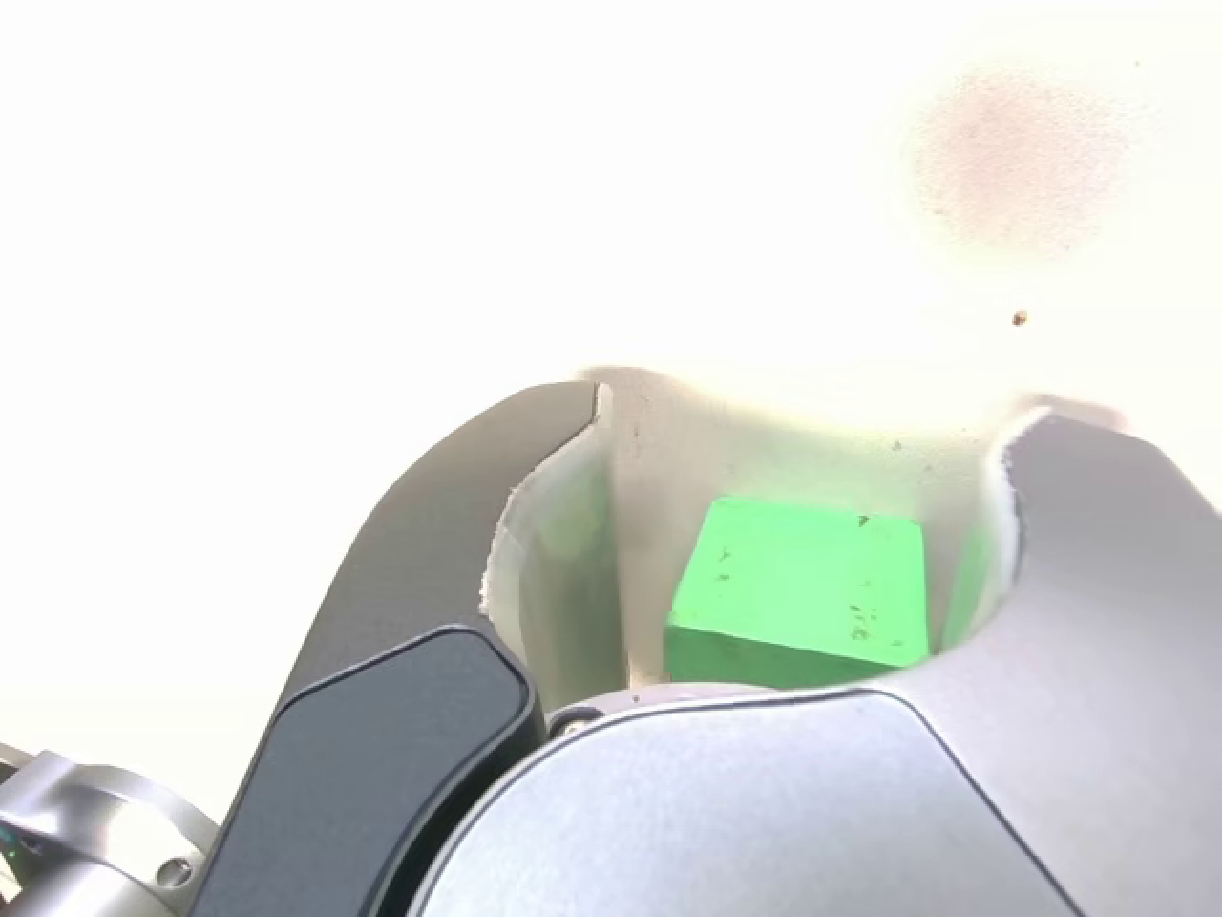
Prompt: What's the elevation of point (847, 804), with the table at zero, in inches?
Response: 3.5 inches

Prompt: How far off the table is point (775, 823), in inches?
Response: 3.6 inches

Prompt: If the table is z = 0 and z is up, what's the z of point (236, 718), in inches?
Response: 0.0 inches

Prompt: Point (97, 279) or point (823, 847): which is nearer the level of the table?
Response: Point (97, 279)

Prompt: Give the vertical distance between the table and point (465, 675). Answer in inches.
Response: 3.2 inches

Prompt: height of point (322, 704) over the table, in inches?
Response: 3.5 inches

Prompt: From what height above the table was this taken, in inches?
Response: 4.9 inches

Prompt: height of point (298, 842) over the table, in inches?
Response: 3.9 inches

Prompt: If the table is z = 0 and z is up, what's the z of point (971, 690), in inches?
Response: 3.0 inches

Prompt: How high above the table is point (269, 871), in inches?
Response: 4.0 inches

